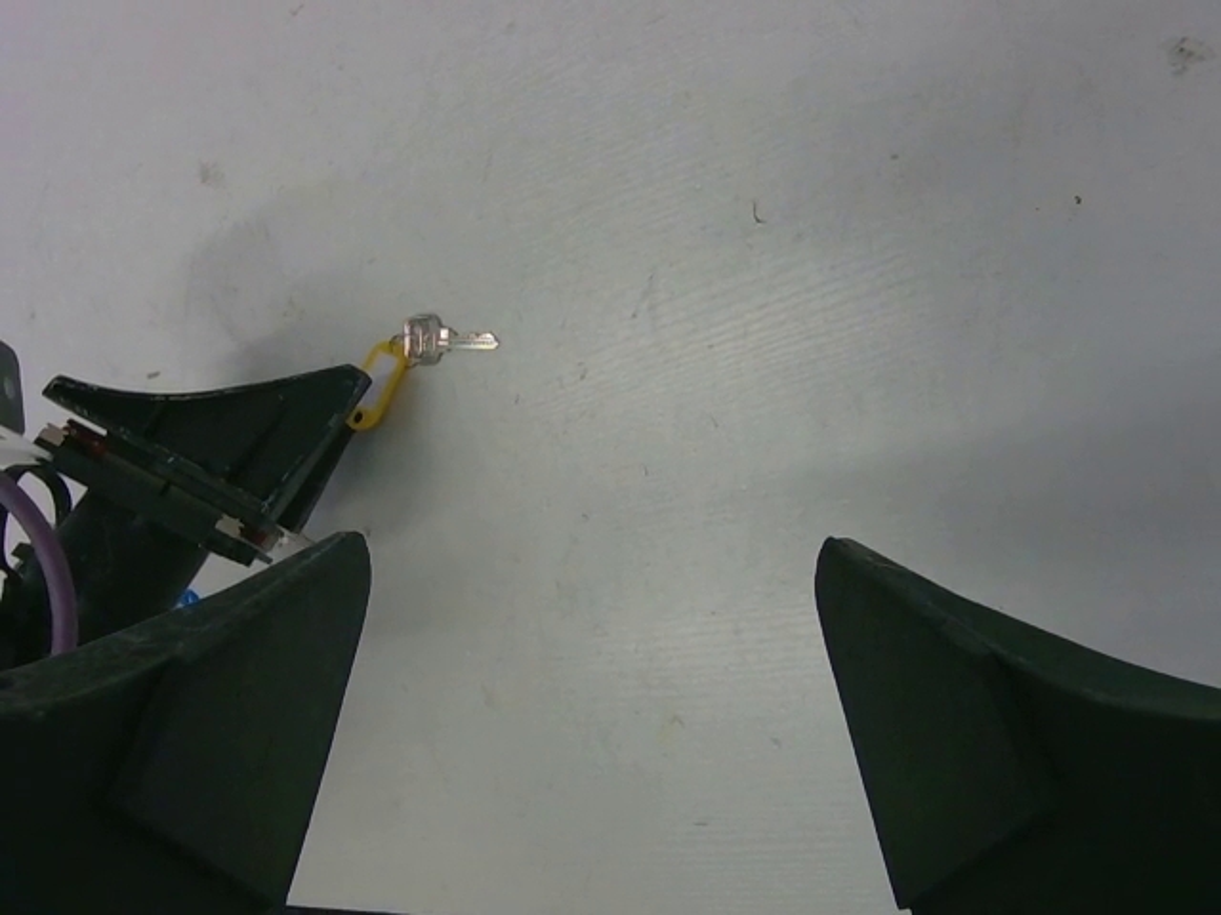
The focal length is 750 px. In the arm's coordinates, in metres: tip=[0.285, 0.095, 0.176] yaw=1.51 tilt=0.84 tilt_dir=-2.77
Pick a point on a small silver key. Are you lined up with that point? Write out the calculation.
Small silver key: at (426, 338)
Where the gripper would land if lowered vertically: (780, 454)
Gap right in the image: about -0.174 m
Gap up in the image: about 0.048 m
Image right, in the arm's axes = (cos(yaw), sin(yaw)) = (cos(1.51), sin(1.51)) = (0.061, 0.998)
Image up, in the arm's axes = (-sin(yaw), cos(yaw)) = (-0.998, 0.061)
Move = gap right * image right + gap up * image up = -0.174 * (0.061, 0.998) + 0.048 * (-0.998, 0.061) = (-0.059, -0.171) m
Goal = tip + move = (0.285, 0.095) + (-0.059, -0.171) = (0.226, -0.076) m
Length of the move = sqrt((-0.059)^2 + (-0.171)^2) = 0.181 m
Lined up (within 0.02 m)? 0.181 >= 0.02, so no
